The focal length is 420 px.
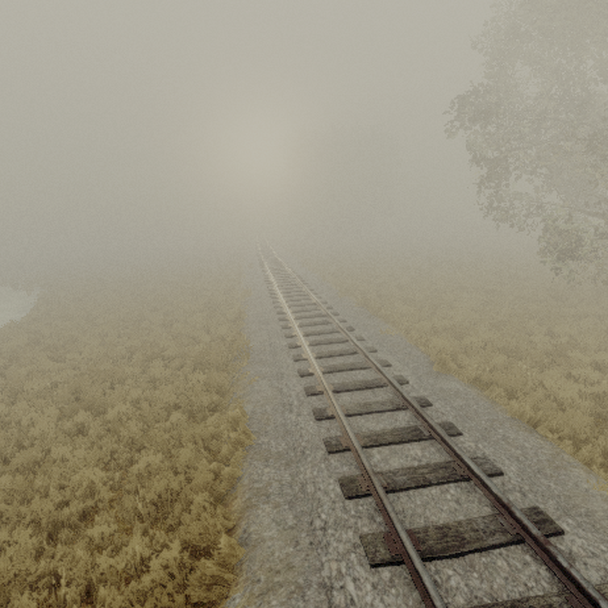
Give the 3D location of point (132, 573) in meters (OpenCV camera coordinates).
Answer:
(-2.36, 3.65, 6.08)

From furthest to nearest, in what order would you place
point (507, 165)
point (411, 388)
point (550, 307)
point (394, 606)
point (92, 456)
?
point (507, 165) → point (550, 307) → point (411, 388) → point (92, 456) → point (394, 606)

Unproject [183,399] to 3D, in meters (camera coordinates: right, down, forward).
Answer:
(-3.05, 2.36, 10.82)

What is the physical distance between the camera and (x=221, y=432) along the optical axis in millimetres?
9479

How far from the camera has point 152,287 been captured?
2938 centimetres

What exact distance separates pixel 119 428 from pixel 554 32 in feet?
82.5

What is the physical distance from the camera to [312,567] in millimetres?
5553

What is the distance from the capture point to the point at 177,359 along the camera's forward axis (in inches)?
553

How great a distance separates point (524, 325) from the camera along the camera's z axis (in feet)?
50.1

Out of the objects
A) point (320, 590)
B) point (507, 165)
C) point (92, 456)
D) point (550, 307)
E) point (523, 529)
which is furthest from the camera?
point (507, 165)

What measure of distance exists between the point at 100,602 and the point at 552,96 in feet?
83.9

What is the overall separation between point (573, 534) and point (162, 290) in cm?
2789

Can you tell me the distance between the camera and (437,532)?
5.71 metres

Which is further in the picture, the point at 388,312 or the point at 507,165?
the point at 507,165

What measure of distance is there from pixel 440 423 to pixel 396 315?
9.20 meters

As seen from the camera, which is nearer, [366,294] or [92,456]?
[92,456]

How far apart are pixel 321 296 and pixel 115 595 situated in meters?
16.9

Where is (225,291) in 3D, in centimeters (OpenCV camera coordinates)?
(-478, -85, 2547)

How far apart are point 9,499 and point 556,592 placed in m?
8.40

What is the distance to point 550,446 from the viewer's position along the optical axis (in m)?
7.88

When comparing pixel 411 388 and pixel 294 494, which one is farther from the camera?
pixel 411 388
